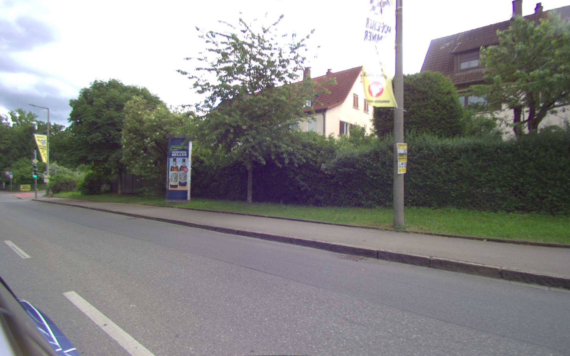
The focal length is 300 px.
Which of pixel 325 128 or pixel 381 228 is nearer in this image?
pixel 381 228

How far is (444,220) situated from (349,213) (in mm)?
3563

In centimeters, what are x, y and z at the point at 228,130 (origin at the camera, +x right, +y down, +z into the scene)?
(-228, -198, 1293)

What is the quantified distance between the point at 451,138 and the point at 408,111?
2039 millimetres

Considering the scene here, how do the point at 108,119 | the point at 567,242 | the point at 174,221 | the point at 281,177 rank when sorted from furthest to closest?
the point at 108,119, the point at 281,177, the point at 174,221, the point at 567,242

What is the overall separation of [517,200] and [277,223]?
25.8ft

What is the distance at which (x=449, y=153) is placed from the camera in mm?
10669

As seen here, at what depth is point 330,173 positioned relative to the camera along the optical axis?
43.7 feet

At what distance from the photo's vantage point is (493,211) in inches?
386

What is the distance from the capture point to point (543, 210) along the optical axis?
30.0 ft

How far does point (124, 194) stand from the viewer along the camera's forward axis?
28666mm

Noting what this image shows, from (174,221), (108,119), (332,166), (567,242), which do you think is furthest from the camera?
(108,119)

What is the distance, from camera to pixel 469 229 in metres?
7.62

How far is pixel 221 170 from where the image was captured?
19.1 m

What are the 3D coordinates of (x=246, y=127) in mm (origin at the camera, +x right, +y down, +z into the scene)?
(-1681, -2407, 14792)

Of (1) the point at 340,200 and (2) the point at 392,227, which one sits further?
(1) the point at 340,200

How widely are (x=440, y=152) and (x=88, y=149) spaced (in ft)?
88.2

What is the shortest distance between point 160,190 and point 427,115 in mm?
17835

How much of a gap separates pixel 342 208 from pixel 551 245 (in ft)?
24.0

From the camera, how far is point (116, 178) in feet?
104

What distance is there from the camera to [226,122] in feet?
37.3

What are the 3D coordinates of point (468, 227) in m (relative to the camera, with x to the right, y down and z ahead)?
(4.86, 1.27, 7.69)

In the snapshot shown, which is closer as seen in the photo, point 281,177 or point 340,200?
point 340,200
